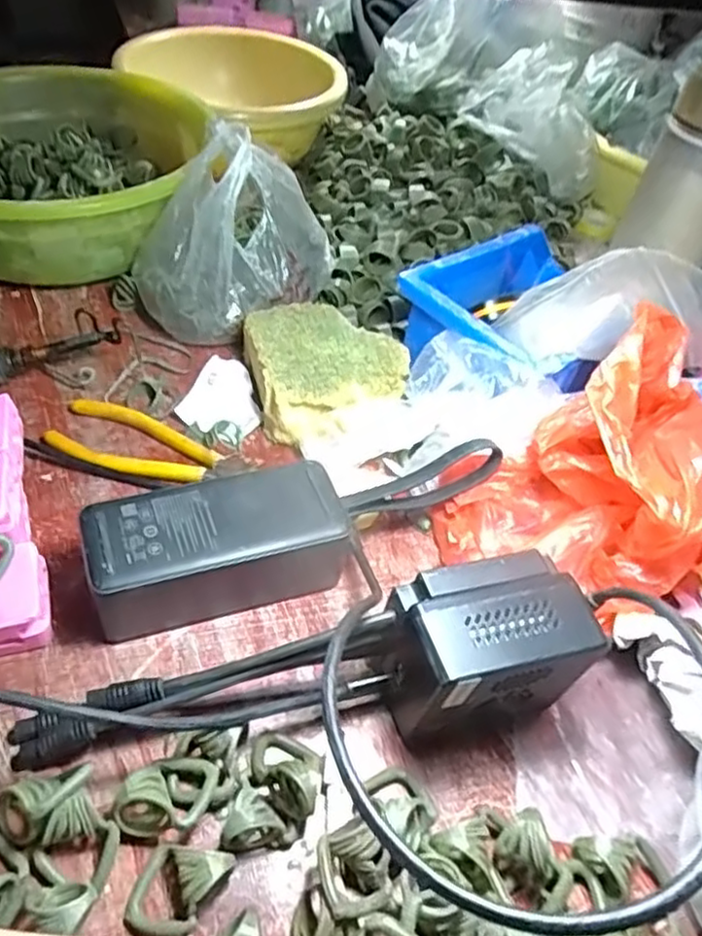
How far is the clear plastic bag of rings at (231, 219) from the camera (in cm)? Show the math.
Edge pixels: (282, 161), (176, 340)
Actual span: about 14.9 cm
Span in the image = sqrt((282 - 176)^2 + (340 - 161)^2) = 208 px
Focal length: about 690 px
Depth = focal length * actual span / span in the image = 690 * 14.9 / 208 = 49.4 cm
